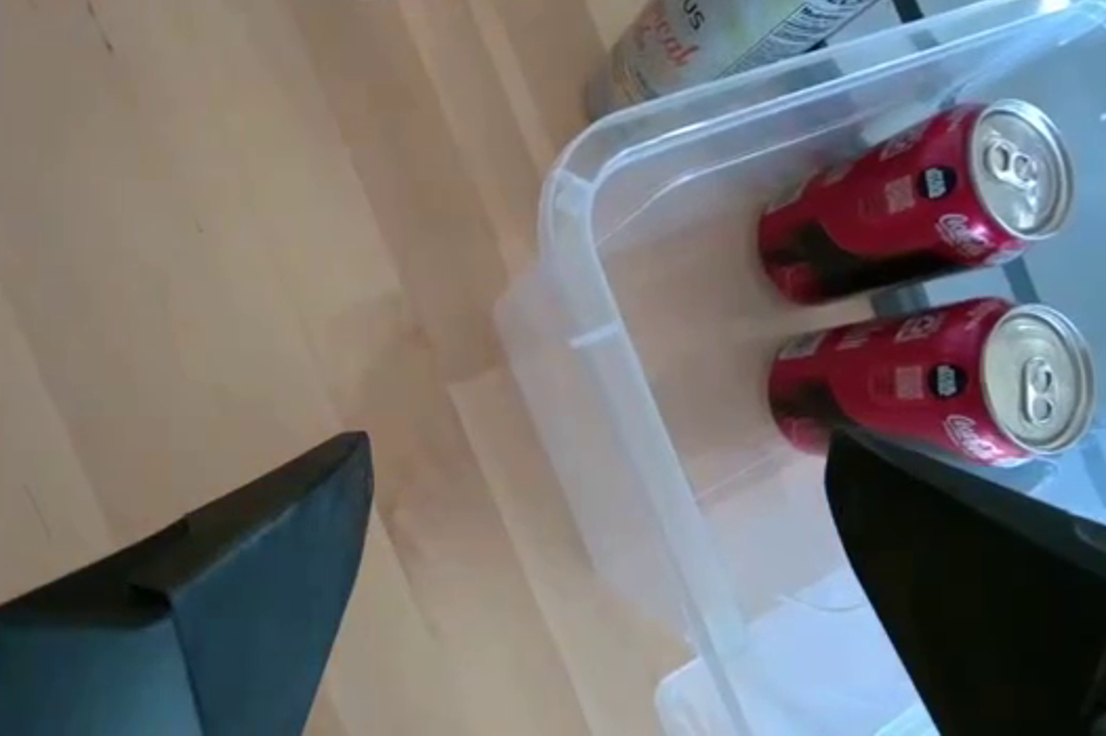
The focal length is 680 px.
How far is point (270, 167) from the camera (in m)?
0.288
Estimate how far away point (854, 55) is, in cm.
20.6
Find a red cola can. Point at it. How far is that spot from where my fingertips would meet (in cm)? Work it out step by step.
Where the fingertips would meet: at (608, 475), depth ≈ 10.9 cm
Red cola can: at (936, 207), depth ≈ 25.8 cm
Forward = object depth - fingertip depth = 25.8 - 10.9 = 14.9 cm
Right of the fingertips ≈ 14.0 cm
Down from the fingertips ≈ -7.7 cm
Total distance = sqrt(forward^2 + right^2 + down^2) = sqrt(14.9^2 + 14.0^2 + (-7.7)^2) = 21.8 cm
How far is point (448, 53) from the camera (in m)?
0.319
